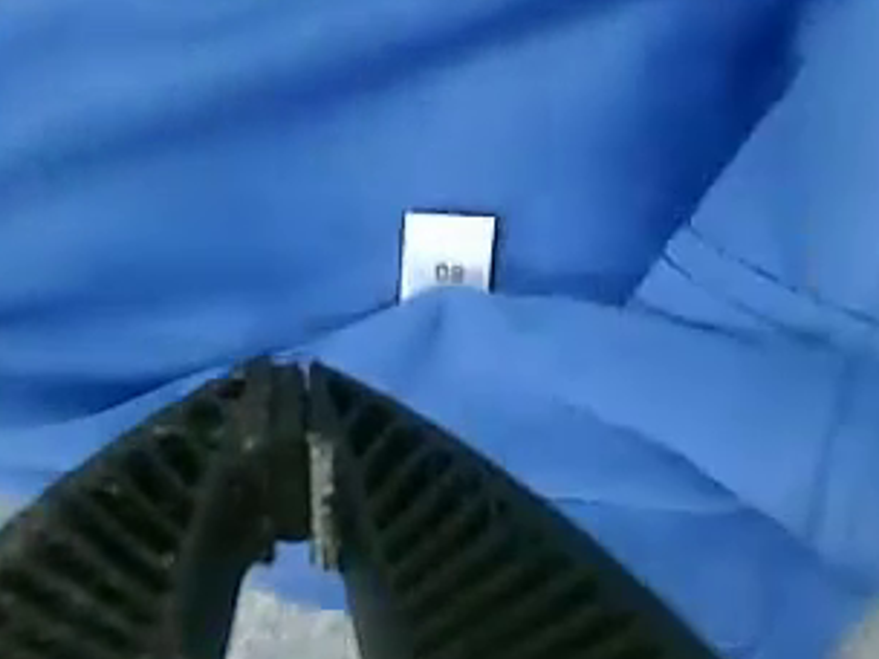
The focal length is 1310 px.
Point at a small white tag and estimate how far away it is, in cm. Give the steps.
Location: (449, 255)
Edges: (400, 255), (492, 255)
Span in pixels = 492 - 400 = 92 px
Actual span ≈ 1.6 cm
Distance = focal length × actual span / span in pixels = 1310 × 1.6 / 92 = 22.8 cm
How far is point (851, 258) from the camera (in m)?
0.210
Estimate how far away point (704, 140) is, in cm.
21.9
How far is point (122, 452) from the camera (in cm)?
11.3
